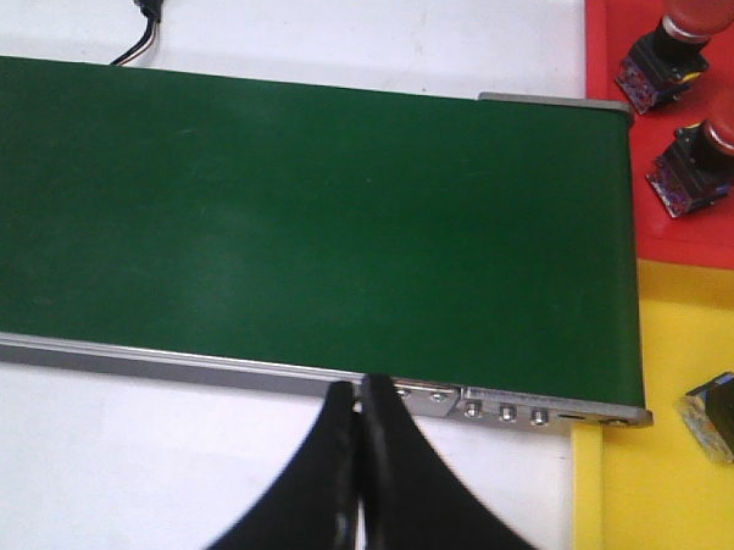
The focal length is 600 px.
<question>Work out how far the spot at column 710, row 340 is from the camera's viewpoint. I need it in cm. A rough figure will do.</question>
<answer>33 cm</answer>
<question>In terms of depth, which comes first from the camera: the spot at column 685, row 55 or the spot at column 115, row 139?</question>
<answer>The spot at column 115, row 139</answer>
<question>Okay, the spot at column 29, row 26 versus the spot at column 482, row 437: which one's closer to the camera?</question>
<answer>The spot at column 482, row 437</answer>
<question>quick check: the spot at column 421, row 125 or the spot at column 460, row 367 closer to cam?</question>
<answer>The spot at column 460, row 367</answer>
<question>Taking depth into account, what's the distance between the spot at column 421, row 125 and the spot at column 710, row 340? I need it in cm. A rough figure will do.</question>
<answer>20 cm</answer>
